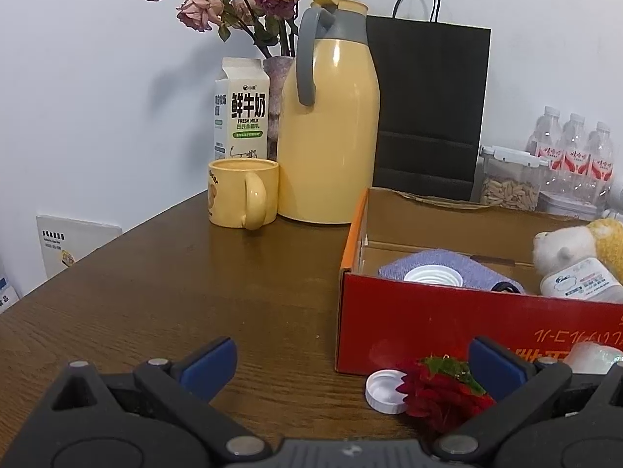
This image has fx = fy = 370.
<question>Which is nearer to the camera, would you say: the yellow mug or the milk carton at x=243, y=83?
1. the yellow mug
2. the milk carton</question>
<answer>1</answer>
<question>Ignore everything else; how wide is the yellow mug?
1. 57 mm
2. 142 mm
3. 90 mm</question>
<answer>3</answer>
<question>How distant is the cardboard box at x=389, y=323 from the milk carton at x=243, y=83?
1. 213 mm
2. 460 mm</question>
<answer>2</answer>
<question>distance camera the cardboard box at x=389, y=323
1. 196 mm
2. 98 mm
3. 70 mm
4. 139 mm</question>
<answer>1</answer>
